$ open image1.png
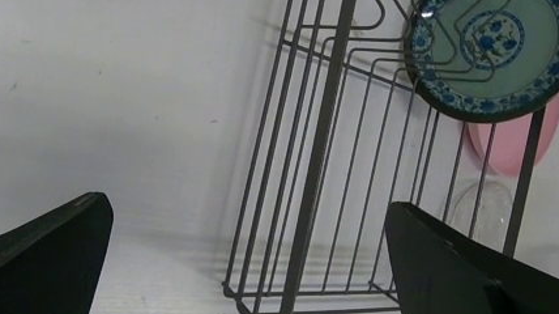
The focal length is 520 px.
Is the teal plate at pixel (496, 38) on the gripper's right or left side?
right

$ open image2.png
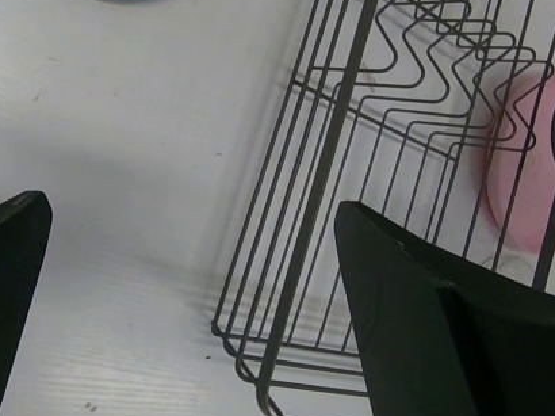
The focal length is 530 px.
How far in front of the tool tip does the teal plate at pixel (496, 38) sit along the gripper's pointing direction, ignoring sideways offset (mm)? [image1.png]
278 mm

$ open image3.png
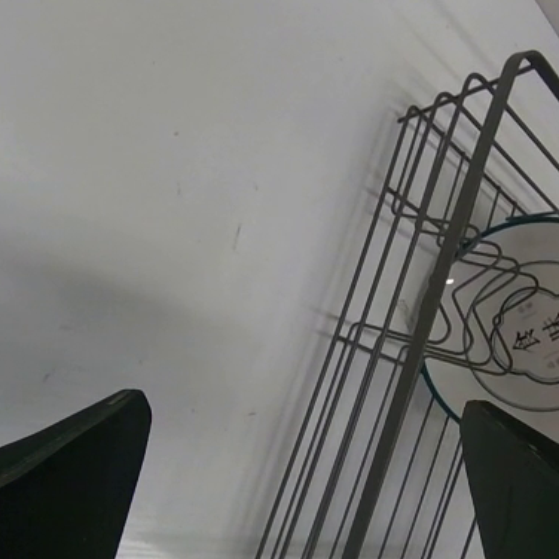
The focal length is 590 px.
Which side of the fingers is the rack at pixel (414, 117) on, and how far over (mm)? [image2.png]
191 mm to the right

